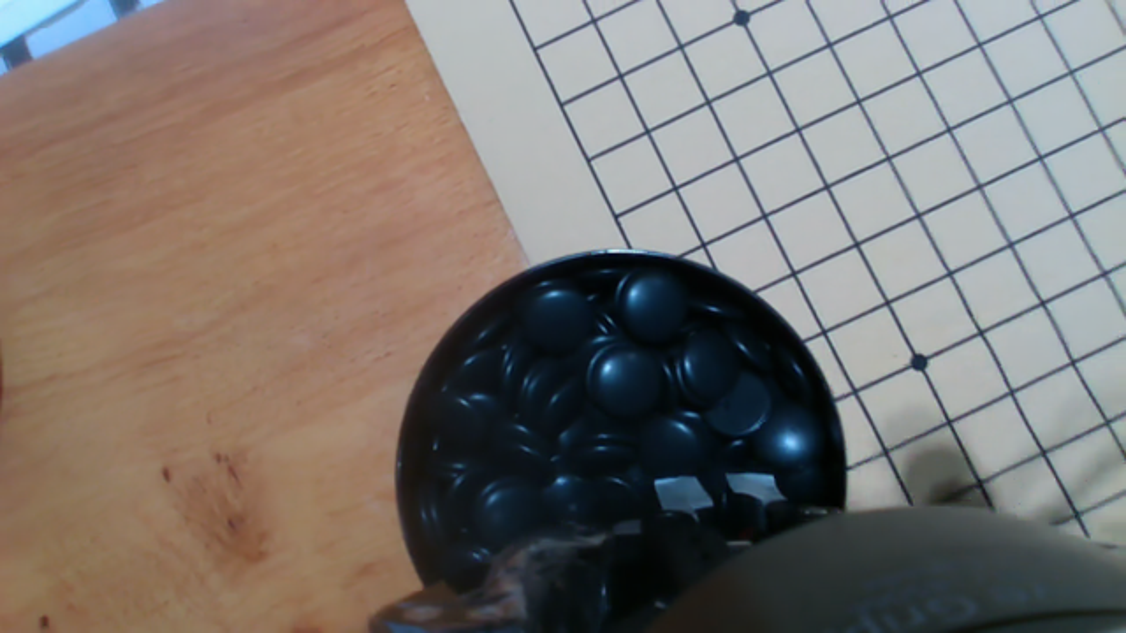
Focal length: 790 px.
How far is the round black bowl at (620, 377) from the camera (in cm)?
22.9
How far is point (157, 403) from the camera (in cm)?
28.2
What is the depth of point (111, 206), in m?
0.288
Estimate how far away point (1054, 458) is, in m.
0.269
